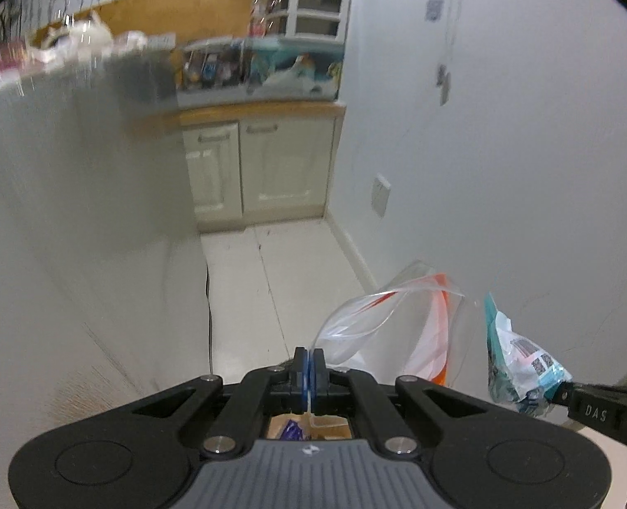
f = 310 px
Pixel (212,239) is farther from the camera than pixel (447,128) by 62.1 cm.
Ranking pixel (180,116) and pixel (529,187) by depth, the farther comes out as pixel (180,116).
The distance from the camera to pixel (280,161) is 109.7 cm.
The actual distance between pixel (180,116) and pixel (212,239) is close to 50.9 cm.
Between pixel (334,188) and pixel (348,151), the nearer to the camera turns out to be pixel (348,151).
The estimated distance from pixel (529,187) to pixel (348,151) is 72.2 cm.
